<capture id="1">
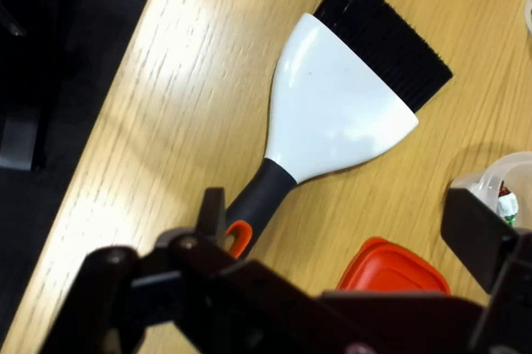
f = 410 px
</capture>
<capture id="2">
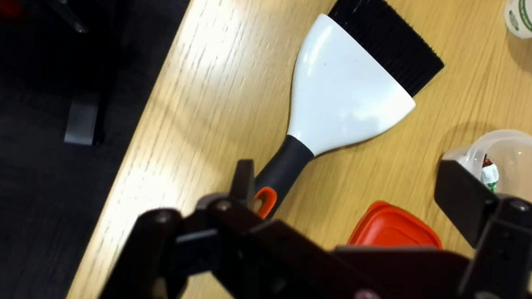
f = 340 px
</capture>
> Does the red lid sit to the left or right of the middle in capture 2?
right
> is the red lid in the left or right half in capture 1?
right
